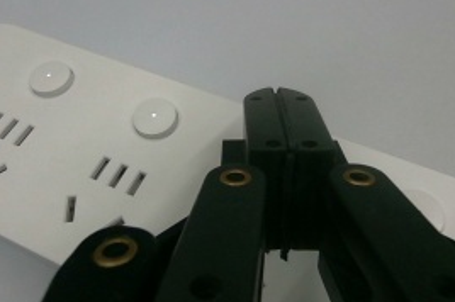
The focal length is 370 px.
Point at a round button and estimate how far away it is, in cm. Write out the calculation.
Pixel: (53, 75)
Edges: (32, 89), (70, 70)
Apparent span = √((70 - 32)² + (89 - 70)²) = 42 px
Real span ≈ 1.4 cm
Depth = focal length × real span / apparent span = 370 × 1.4 / 42 = 12.3 cm
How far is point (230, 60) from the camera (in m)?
0.18
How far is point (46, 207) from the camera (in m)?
0.11
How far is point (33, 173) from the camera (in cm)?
11.2
